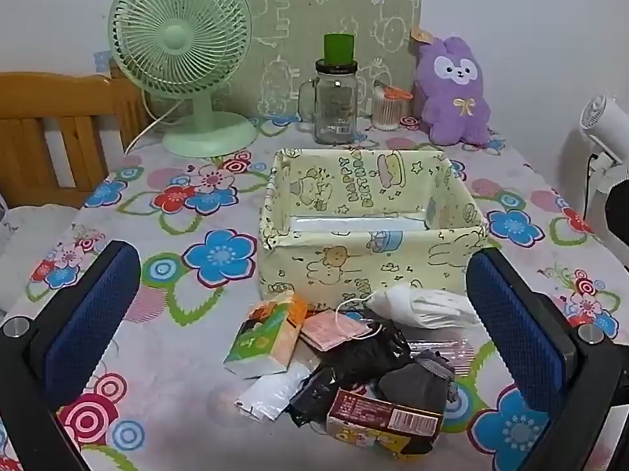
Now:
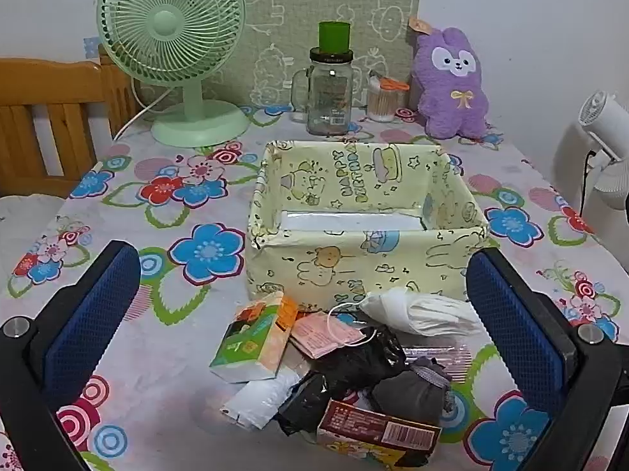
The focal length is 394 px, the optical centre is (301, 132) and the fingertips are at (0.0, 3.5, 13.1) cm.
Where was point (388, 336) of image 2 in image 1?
[394, 330]
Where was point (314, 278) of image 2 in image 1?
[322, 277]
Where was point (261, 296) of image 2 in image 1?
[272, 296]
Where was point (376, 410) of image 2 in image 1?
[383, 399]
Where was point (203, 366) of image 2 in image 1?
[218, 362]
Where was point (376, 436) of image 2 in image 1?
[383, 423]
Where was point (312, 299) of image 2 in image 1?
[321, 299]
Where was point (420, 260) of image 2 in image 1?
[423, 259]
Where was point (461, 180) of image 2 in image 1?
[463, 184]
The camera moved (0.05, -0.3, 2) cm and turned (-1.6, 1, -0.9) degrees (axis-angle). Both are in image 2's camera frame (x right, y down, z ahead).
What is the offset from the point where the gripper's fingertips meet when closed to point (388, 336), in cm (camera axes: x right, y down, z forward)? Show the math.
In image 1: (394, 330)
Lens distortion: large, but it mostly cancels out here
Without the rotation = (394, 330) rotated by (1.6, -1, 0.9) degrees = (383, 317)
Disparity in y = 317 - 336 = -19 px
Pixels from centre = 317 - 132 = 185 px
Depth = (focal length * move down - pixels from centre * move ahead) / disparity = (394 * (-0.3) - 185 * 2) / (-19) = (-118.2 - 370) / (-19) = -488.2 / (-19) = 25.7 cm
Right of the camera ≈ 6.4 cm
Down from the camera ≈ 15.1 cm
Offset = (right, down, depth) - fingertips = (6.4, 15.1, 25.7) - (0.0, 3.5, 13.1) = (6.4, 11.6, 12.6) cm
Between the fingers? no
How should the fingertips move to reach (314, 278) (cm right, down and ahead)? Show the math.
In image 1: (322, 277)
Lens distortion: small
Without the rotation = (322, 277) rotated by (1.6, -1, 0.9) degrees = (313, 265)
Disparity in y = 265 - 278 = -13 px
Pixels from centre = 265 - 132 = 133 px
Depth = (focal length * move down - pixels from centre * move ahead) / disparity = (394 * (-0.3) - 133 * 2) / (-13) = (-118.2 - 266) / (-13) = -384.2 / (-13) = 29.6 cm
Right of the camera ≈ 1.0 cm
Down from the camera ≈ 11.5 cm
Offset = (right, down, depth) - fingertips = (1.0, 11.5, 29.6) - (0.0, 3.5, 13.1) = (1.0, 8.0, 16.5) cm
Between the fingers? no
